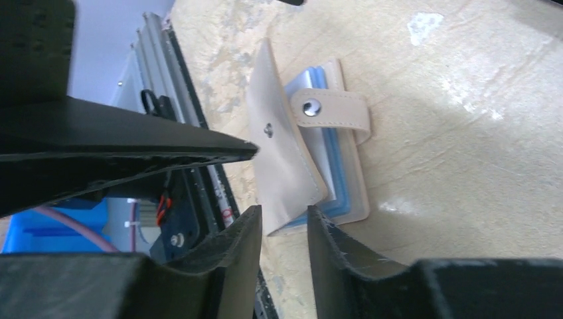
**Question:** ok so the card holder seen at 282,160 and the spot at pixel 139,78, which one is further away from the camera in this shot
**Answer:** Between the spot at pixel 139,78 and the card holder seen at 282,160, the one that lies farther from the camera is the spot at pixel 139,78.

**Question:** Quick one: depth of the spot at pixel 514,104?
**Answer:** From the lens, the spot at pixel 514,104 is about 0.117 m away.

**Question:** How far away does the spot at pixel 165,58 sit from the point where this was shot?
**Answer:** From the viewpoint of this photo, the spot at pixel 165,58 is 0.394 m away.

